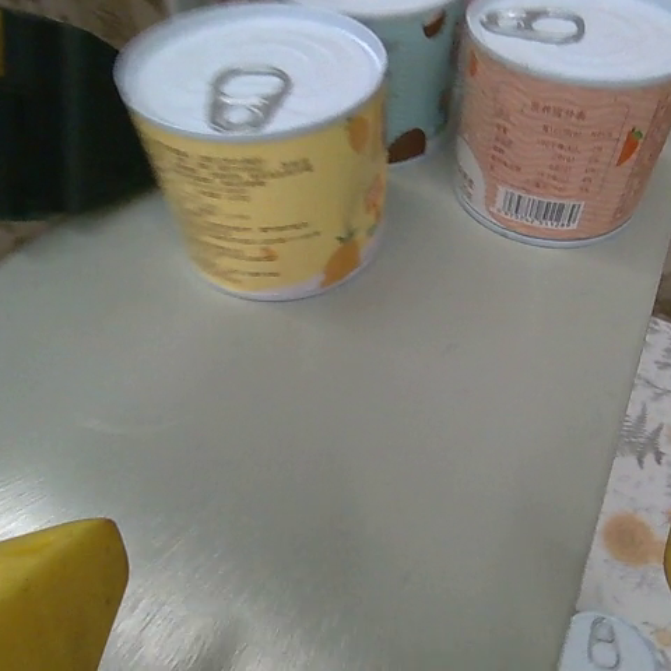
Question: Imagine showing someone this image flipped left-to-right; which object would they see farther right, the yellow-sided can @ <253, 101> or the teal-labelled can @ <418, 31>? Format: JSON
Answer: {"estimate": "the yellow-sided can"}

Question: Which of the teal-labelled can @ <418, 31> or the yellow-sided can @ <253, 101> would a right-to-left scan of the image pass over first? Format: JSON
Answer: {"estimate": "the teal-labelled can"}

